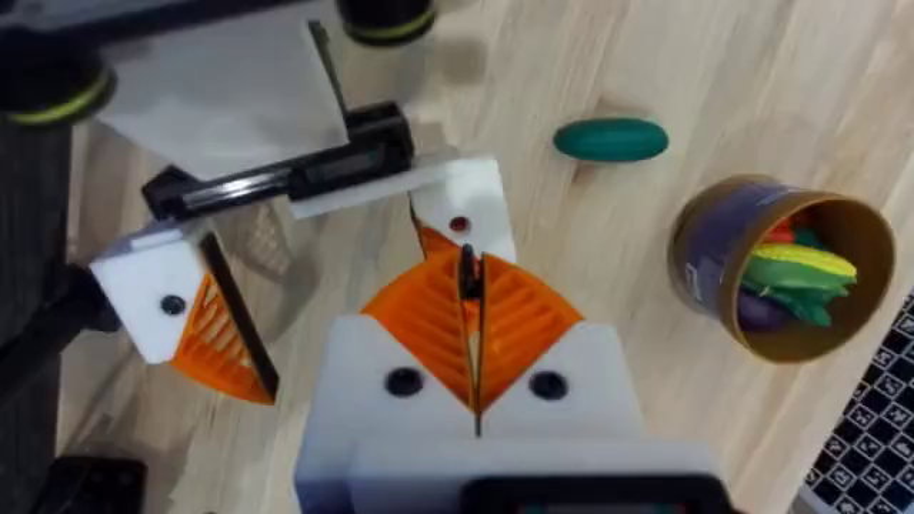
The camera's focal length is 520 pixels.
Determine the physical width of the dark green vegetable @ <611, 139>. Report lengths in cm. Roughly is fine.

3 cm

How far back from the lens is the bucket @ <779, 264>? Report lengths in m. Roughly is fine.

0.39 m

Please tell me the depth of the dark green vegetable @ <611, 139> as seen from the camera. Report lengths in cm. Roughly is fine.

40 cm

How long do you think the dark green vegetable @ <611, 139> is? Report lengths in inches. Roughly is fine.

4 in

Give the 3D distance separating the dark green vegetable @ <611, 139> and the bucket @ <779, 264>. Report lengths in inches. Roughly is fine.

6 in

